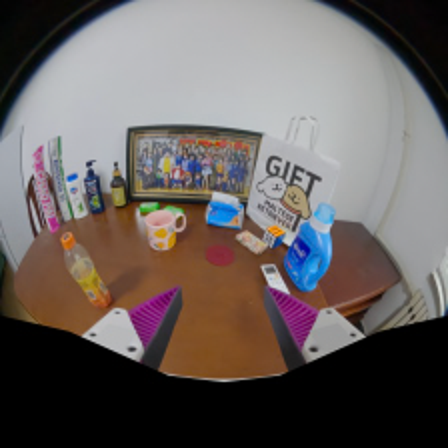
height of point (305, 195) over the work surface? 21 centimeters
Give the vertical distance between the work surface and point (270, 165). 25 centimeters
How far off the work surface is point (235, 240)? 0 centimeters
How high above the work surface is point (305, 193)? 21 centimeters
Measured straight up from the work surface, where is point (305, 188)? 23 centimeters
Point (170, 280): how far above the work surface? 0 centimeters
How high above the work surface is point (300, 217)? 13 centimeters
